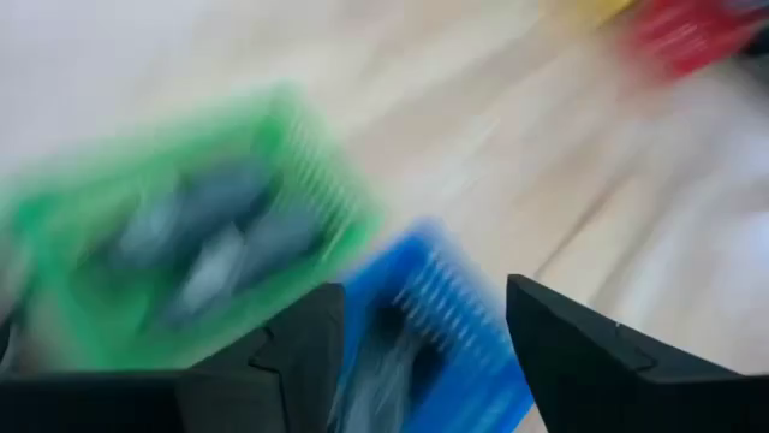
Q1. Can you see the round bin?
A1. no

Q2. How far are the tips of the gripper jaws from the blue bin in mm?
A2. 118 mm

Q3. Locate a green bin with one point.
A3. <180, 241>

